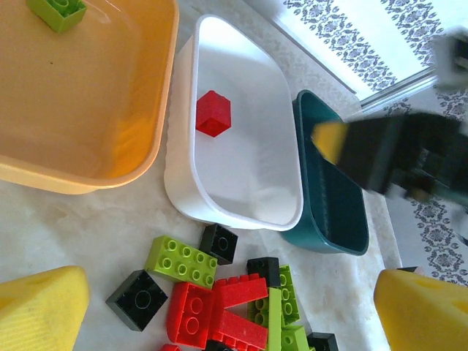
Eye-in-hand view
Scanning this image left to right, as in English, would you reach the orange-yellow tray at 85,89 before or after the centre?
A. after
B. before
B

Where would you grab the orange-yellow tray at 85,89, its right or left side, to pull it out toward the nearest side edge of the image?
A. left
B. right
A

